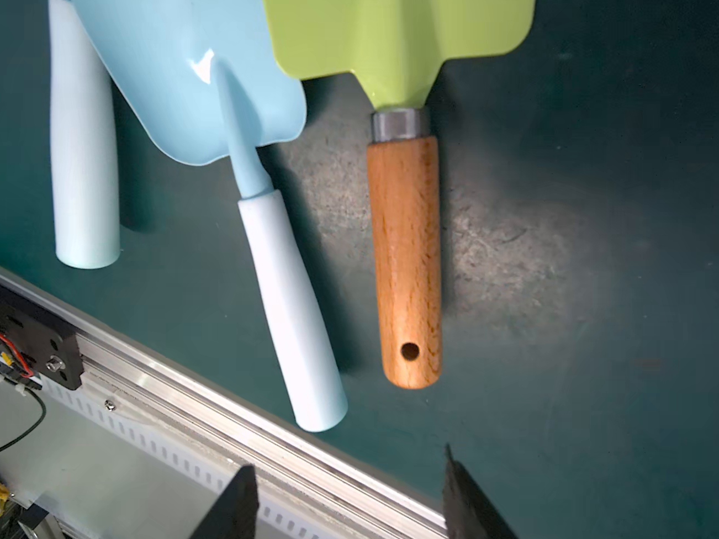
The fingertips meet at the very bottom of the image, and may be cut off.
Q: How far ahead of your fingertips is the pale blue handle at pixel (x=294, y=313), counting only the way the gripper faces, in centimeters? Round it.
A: I'd say 7 centimeters.
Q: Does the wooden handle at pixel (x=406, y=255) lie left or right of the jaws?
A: I'd say right.
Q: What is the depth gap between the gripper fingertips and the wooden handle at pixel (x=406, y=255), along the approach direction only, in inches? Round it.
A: About 2 inches, forward only.
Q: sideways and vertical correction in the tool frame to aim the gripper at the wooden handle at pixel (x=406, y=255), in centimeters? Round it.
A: Move the gripper 1 centimeter right and 4 centimeters up.
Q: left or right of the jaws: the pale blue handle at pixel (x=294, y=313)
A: Left, I think.
